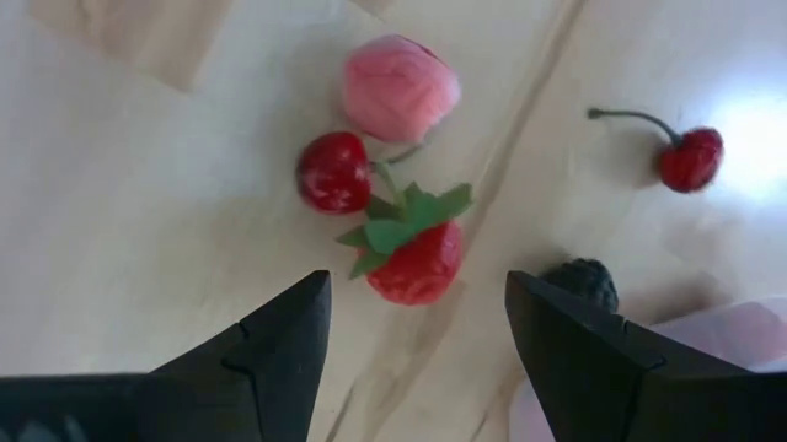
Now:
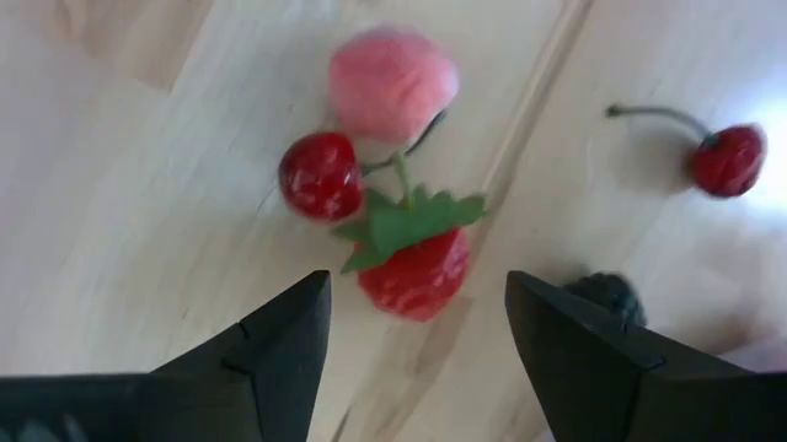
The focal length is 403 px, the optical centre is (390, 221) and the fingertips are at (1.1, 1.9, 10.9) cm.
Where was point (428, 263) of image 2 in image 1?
[432, 252]
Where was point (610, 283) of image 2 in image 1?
[589, 268]
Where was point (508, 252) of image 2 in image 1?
[499, 240]
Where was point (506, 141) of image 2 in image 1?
[499, 141]
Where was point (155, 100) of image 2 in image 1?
[174, 99]
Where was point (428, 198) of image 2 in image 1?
[430, 192]
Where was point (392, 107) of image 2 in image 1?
[402, 113]
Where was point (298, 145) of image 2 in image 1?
[313, 145]
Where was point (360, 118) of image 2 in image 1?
[372, 120]
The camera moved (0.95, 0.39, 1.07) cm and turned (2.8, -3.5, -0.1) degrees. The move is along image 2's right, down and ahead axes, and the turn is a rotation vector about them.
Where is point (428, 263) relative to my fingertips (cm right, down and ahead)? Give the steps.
In image 1: (432, 252)
Lens distortion: small
Corrected for the turn = (432, 252) rotated by (-2.8, 3.5, 0.1) degrees = (457, 272)
Parallax in x = 457 - 428 = 29 px
Pixels from centre = 457 - 390 = 67 px
Depth = (focal length * move right - pixels from centre * move ahead) / parallax = (403 * 0.95 - 67 * 1.07) / 29 = (382.85 - 71.69) / 29 = 311.16 / 29 = 10.7 cm
Right of the camera = (x - centre x) * depth / focal length = (428 - 390) * 10.7 / 403 = 1.0 cm
Down from the camera = (y - centre y) * depth / focal length = (263 - 221) * 10.7 / 403 = 1.1 cm
Offset = (right, down, depth) - fingertips = (1.0, 1.1, 10.7) - (1.1, 1.9, 10.9) = (-0.1, -0.8, -0.2) cm
Between the fingers? yes
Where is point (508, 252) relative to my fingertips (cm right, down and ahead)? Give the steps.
In image 1: (499, 240)
Lens distortion: small
Corrected for the turn = (499, 240) rotated by (-2.8, 3.5, 0.1) degrees = (526, 261)
Parallax in x = 526 - 508 = 18 px
Pixels from centre = 526 - 390 = 136 px
Depth = (focal length * move right - pixels from centre * move ahead) / parallax = (403 * 0.95 - 136 * 1.07) / 18 = (382.85 - 145.52) / 18 = 237.33 / 18 = 13.2 cm
Right of the camera = (x - centre x) * depth / focal length = (508 - 390) * 13.2 / 403 = 3.9 cm
Down from the camera = (y - centre y) * depth / focal length = (252 - 221) * 13.2 / 403 = 1.0 cm
Offset = (right, down, depth) - fingertips = (3.9, 1.0, 13.2) - (1.1, 1.9, 10.9) = (2.8, -0.9, 2.3) cm
Between the fingers? no
